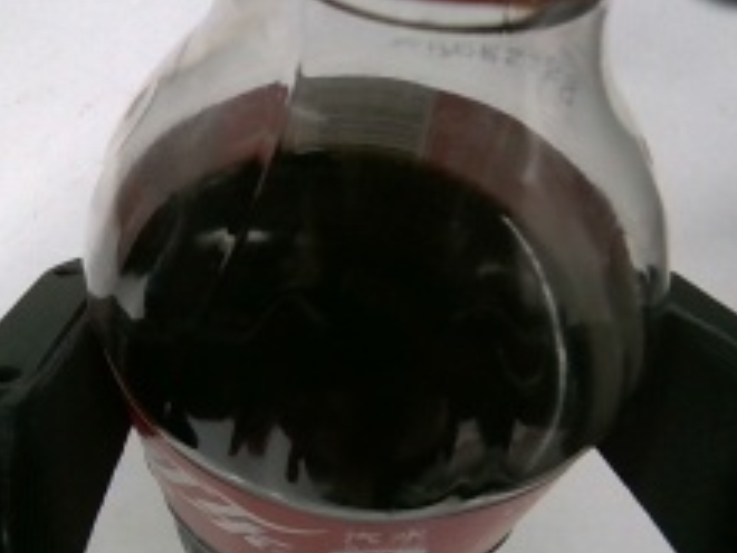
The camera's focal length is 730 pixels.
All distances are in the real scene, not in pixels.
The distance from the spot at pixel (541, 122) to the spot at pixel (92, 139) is 232mm.
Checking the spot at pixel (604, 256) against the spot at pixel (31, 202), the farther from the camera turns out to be the spot at pixel (31, 202).
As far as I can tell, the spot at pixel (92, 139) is 263mm from the camera.
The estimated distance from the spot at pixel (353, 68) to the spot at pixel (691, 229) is 241mm.
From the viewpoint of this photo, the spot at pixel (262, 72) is 65mm away.
